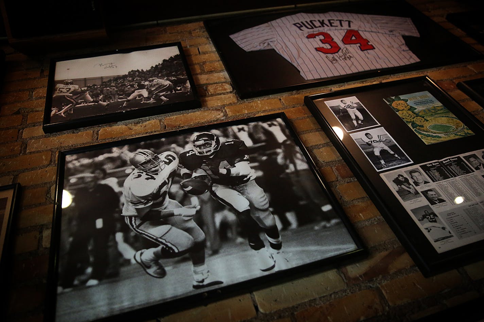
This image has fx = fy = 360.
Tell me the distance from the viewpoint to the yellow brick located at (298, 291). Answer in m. 0.823 m
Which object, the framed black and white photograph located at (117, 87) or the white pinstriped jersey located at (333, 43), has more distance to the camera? the white pinstriped jersey
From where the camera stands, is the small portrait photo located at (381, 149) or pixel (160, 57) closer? the small portrait photo located at (381, 149)
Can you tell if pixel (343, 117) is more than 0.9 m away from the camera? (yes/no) yes
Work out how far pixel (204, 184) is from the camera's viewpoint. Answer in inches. 37.2 in
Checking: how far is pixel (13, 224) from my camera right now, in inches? 34.5 in
